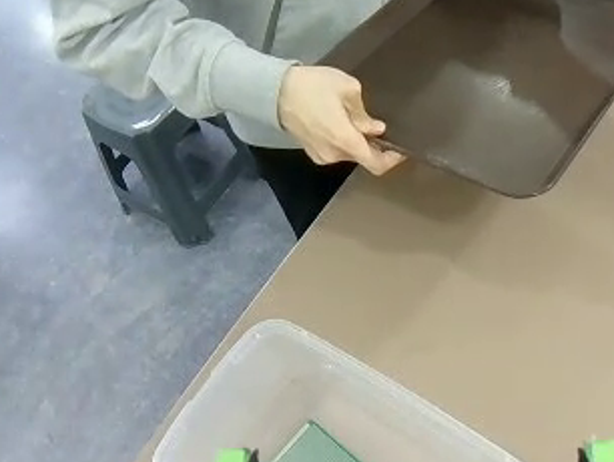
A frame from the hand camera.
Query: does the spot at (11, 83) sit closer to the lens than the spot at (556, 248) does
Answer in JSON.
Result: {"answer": false}
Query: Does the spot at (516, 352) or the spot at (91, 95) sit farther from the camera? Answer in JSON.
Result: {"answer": "spot at (91, 95)"}
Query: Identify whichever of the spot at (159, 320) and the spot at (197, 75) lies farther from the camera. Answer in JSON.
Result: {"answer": "spot at (159, 320)"}
